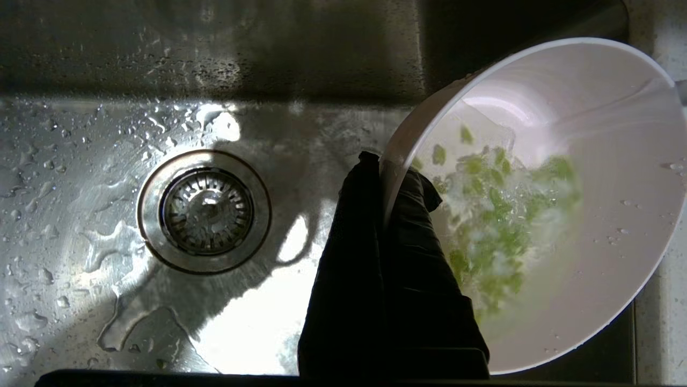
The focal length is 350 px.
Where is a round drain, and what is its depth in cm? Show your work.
Pixel: (204, 202)
Edge pixels: (148, 245), (259, 180)
Span in the image = √((259 − 148)² + (245 − 180)²) = 129 px
Real span ≈ 11.4 cm
Depth = focal length × real span ÷ span in the image = 350 × 11.4 ÷ 129 = 30.9 cm
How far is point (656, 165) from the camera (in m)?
0.150
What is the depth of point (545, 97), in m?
0.156
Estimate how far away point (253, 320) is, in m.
0.342
